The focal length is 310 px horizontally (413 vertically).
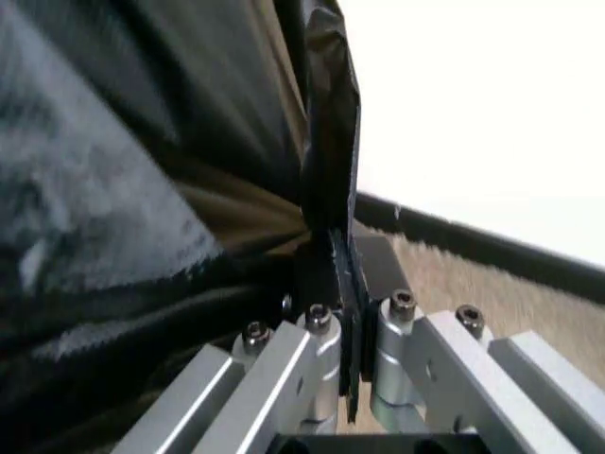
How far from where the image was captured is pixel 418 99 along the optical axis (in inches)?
14.98

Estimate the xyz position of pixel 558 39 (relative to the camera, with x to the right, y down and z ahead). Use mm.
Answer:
(249, -137, 290)

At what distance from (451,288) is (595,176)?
200mm

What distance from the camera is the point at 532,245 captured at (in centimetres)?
42.6

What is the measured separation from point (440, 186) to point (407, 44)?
6.41 inches

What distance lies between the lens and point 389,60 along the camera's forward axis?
0.368 m

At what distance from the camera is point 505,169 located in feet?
1.256

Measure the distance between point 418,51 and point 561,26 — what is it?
128 mm

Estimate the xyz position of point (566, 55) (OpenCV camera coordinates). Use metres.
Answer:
(0.261, -0.127, 0.294)

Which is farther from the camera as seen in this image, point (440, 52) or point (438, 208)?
point (438, 208)

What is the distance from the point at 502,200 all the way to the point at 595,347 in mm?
201

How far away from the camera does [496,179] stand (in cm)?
39.5

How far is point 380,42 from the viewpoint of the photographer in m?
0.361

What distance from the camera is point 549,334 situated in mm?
428

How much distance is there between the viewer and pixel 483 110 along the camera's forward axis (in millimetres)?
354

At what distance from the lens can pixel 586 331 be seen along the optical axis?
16.77 inches

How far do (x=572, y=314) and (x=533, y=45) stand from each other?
31.2 cm

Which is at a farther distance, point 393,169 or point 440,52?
point 393,169

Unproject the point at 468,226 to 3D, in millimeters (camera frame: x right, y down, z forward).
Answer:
(255, -4, 456)

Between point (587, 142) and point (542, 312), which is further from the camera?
point (542, 312)

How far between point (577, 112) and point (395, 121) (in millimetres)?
187
